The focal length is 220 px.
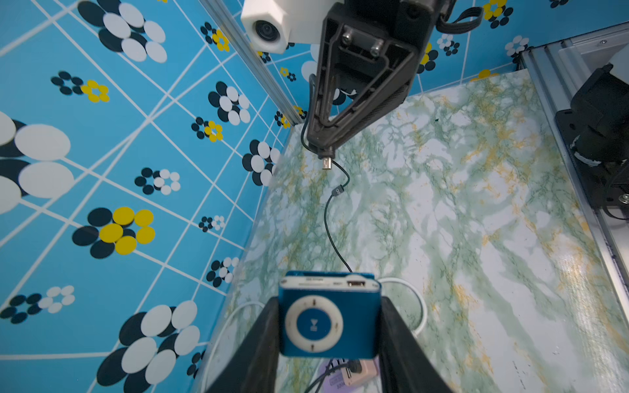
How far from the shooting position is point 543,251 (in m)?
0.345

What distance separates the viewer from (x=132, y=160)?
451 millimetres

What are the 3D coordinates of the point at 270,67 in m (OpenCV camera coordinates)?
(-0.185, -0.373, 0.747)

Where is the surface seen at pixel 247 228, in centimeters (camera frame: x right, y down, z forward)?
(-24.2, 12.7, 69.0)

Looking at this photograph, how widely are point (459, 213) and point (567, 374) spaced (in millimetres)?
234

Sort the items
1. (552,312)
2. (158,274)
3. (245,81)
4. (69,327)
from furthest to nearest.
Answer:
(245,81) → (158,274) → (69,327) → (552,312)

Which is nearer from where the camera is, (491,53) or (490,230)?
(490,230)

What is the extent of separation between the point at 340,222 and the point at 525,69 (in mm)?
556

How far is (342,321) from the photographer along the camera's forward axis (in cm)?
9.0

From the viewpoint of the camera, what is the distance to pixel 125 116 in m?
0.442

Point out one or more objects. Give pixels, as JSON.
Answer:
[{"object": "black cable", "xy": [326, 221]}]

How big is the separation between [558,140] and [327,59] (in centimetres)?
50.9

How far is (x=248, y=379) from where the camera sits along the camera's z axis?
5.8 cm

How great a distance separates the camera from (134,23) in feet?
1.509

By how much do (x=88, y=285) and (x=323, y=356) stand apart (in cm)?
53.0

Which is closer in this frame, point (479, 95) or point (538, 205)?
point (538, 205)

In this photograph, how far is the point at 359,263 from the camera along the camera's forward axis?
464 millimetres

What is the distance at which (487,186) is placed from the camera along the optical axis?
43.0 cm
